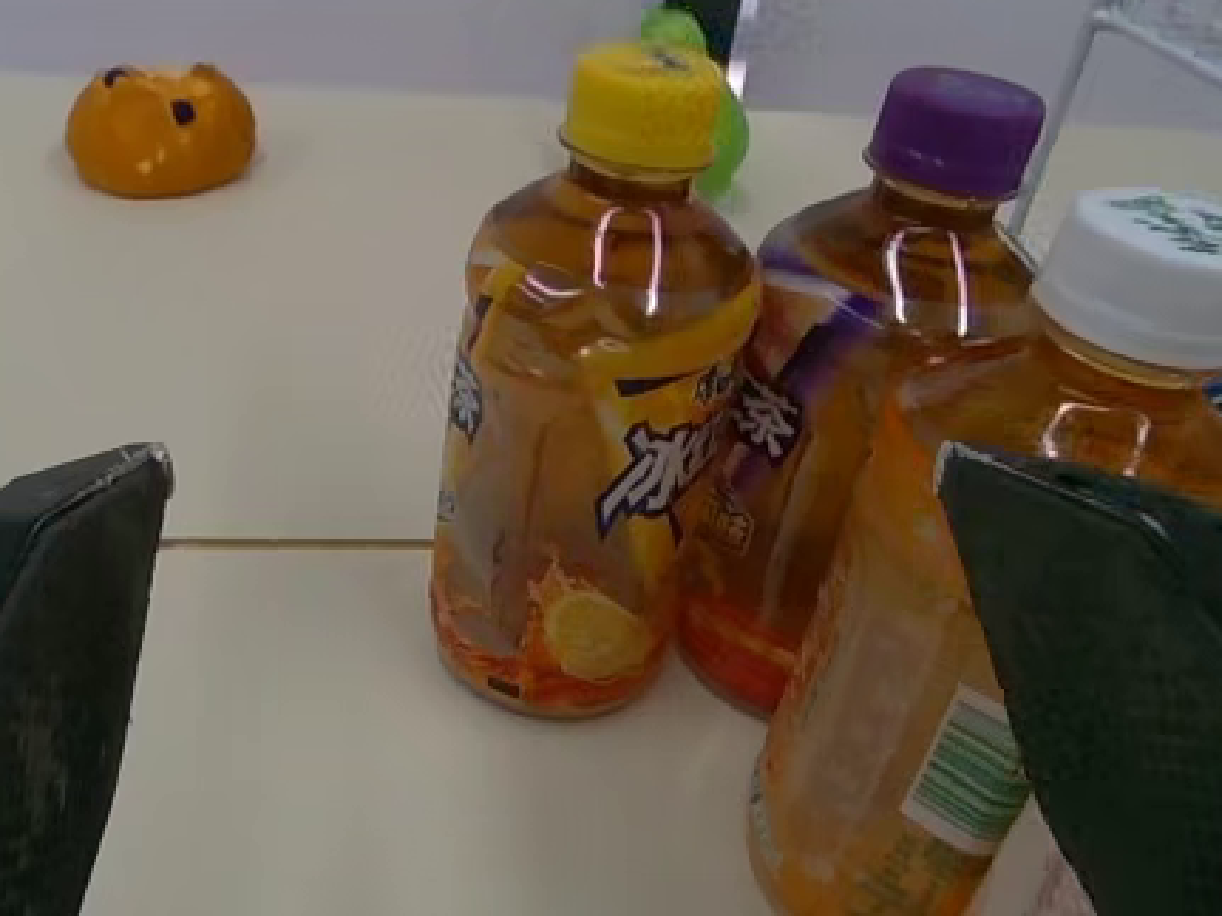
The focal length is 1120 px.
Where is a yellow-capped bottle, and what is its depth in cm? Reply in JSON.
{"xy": [613, 293], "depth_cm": 21.0}
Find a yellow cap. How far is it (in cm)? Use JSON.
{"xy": [645, 100], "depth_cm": 20.1}
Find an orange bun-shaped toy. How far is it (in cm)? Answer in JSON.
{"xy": [154, 131], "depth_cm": 48.2}
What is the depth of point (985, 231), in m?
0.22
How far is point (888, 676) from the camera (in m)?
0.19
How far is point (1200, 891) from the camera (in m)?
0.07
